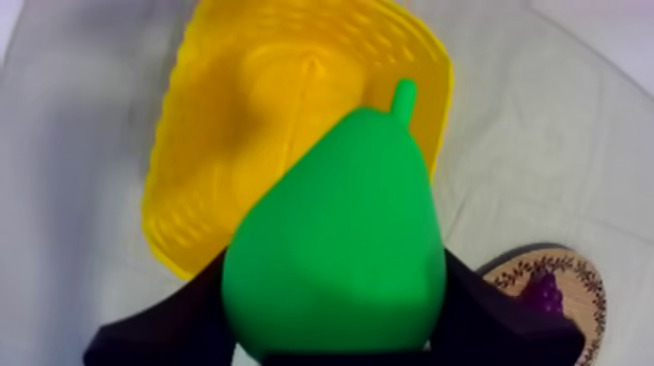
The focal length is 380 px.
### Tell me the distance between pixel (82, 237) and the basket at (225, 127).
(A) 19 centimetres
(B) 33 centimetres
(A) 19 centimetres

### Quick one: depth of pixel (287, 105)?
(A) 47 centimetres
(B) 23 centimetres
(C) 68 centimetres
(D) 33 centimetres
(D) 33 centimetres

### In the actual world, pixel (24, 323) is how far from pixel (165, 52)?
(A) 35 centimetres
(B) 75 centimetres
(A) 35 centimetres

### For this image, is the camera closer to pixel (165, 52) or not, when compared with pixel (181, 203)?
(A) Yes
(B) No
(B) No

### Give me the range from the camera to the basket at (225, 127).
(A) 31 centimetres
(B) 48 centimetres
(A) 31 centimetres

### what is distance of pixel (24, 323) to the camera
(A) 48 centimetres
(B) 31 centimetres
(B) 31 centimetres

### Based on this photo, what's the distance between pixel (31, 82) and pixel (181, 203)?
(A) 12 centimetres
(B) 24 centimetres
(B) 24 centimetres

